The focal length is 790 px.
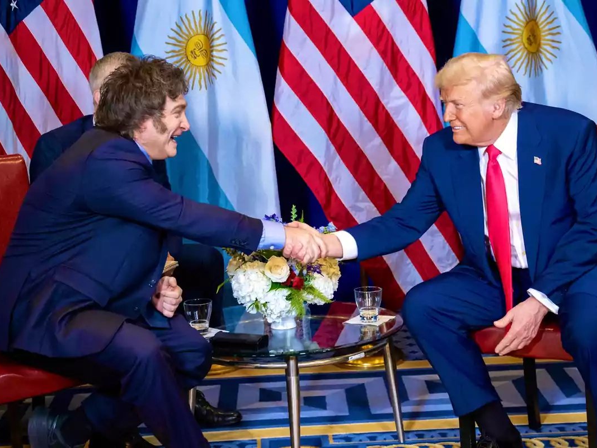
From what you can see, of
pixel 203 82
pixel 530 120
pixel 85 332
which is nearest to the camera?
pixel 85 332

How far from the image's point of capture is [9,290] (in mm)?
2415

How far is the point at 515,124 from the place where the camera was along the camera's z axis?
9.00 feet

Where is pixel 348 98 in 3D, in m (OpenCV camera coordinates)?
(0.26, -0.64, 4.04)

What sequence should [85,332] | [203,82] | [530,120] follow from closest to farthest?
[85,332] → [530,120] → [203,82]

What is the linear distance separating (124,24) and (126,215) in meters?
2.47

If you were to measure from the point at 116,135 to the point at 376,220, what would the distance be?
104 cm

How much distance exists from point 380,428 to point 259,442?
1.53ft

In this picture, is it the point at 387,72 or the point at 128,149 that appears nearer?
the point at 128,149

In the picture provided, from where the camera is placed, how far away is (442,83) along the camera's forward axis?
2.75m

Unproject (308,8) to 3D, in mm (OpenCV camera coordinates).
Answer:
(48, -1078, 3963)

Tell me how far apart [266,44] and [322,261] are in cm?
222

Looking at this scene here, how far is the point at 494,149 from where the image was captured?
2.72 meters

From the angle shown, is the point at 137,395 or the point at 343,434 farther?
the point at 343,434

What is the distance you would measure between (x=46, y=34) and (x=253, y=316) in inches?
75.2

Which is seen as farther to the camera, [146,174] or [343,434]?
[343,434]

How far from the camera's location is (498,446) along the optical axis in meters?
2.53

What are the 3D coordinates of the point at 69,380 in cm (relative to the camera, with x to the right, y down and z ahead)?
(-70, 48, 243)

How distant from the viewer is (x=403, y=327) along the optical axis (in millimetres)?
4530

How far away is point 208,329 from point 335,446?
62 centimetres

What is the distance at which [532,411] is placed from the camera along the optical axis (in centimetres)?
295

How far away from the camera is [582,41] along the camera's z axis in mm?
3944

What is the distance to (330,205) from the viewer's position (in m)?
4.07
